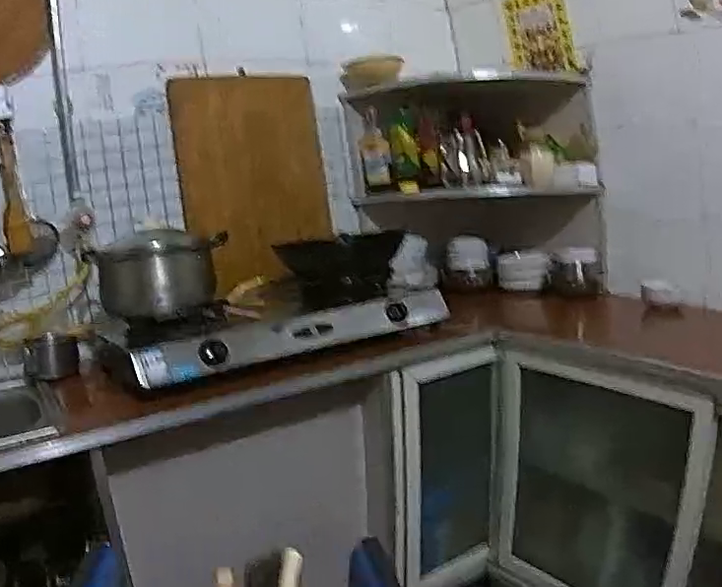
<question>Depth estimate for the surface at 325,98, please. Use cm. Tell me briefly.</question>
<answer>175 cm from the camera.</answer>
<question>How far is the surface at 43,20 from where the picture was taken? Use cm. Tell me briefly.</question>
<answer>Roughly 124 cm.</answer>
<question>Along the viewing direction, how far away is the surface at 109,187? Use cm. Answer in a sentence.</question>
<answer>The depth is 140 cm.</answer>
<question>Give me the depth of the surface at 37,140. Use cm. Tell me briefly.</question>
<answer>Estimated at 128 cm.</answer>
